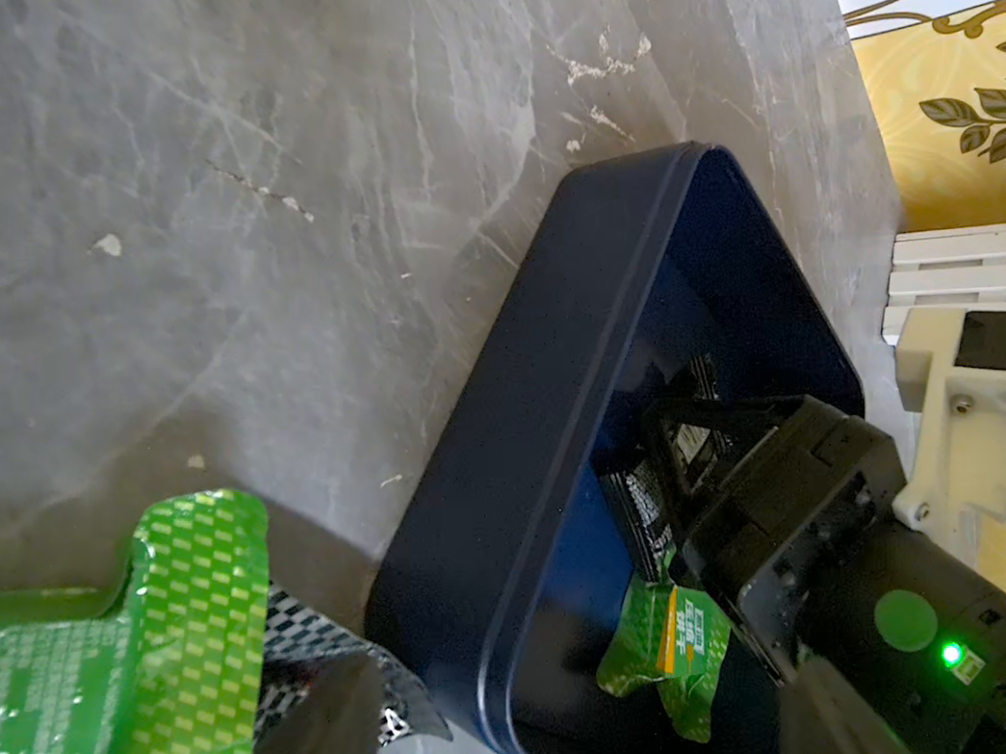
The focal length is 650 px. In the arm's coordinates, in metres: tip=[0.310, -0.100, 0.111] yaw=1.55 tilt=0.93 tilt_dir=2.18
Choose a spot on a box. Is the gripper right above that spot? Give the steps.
Box: pixel (491, 487)
Where the gripper would land: (267, 543)
Error right in the image ≈ 0.049 m
Error up in the image ≈ 0.011 m
Image right, in the arm's axes = (cos(yaw), sin(yaw)) = (cos(1.55), sin(1.55)) = (0.021, 1.000)
Image up, in the arm's axes = (-sin(yaw), cos(yaw)) = (-1.000, 0.021)
Move = error right * image right + error up * image up = 0.049 * (0.021, 1.000) + 0.011 * (-1.000, 0.021) = (-0.010, 0.049) m
New position = tip + move = (0.310, -0.100) + (-0.010, 0.049) = (0.300, -0.051) m
Distance to move = sqrt((-0.010)^2 + 0.049^2) = 0.050 m
Lined up (within 0.02 m)? 0.050 >= 0.02, so no
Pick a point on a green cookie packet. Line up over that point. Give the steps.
Green cookie packet: pixel (661, 648)
Where the gripper would land: (267, 543)
Error right in the image ≈ 0.145 m
Error up in the image ≈ -0.065 m
Image right, in the arm's axes = (cos(yaw), sin(yaw)) = (cos(1.55), sin(1.55)) = (0.021, 1.000)
Image up, in the arm's axes = (-sin(yaw), cos(yaw)) = (-1.000, 0.021)
Move = error right * image right + error up * image up = 0.145 * (0.021, 1.000) + (-0.065) * (-1.000, 0.021) = (0.068, 0.144) m
New position = tip + move = (0.310, -0.100) + (0.068, 0.144) = (0.378, 0.044) m
Distance to move = sqrt(0.068^2 + 0.144^2) = 0.159 m
Lined up before the move (within 0.02 m)? 0.159 >= 0.02, so no
